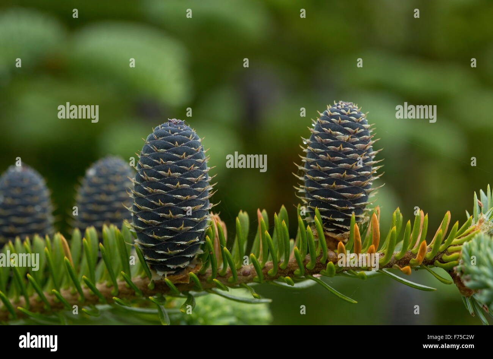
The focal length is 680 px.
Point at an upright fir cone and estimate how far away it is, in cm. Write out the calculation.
Pixel: (171, 197)
Opposite edges: (168, 274), (174, 118)
Apparent span = √((174 − 168)² + (274 − 118)²) = 156 px
True span ≈ 5.9 cm
Distance from the camera = focal length × true span ÷ apparent span = 680 × 5.9 ÷ 156 = 25.7 cm
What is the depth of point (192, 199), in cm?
25.8
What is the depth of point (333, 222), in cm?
26.6
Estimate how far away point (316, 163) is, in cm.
26.1
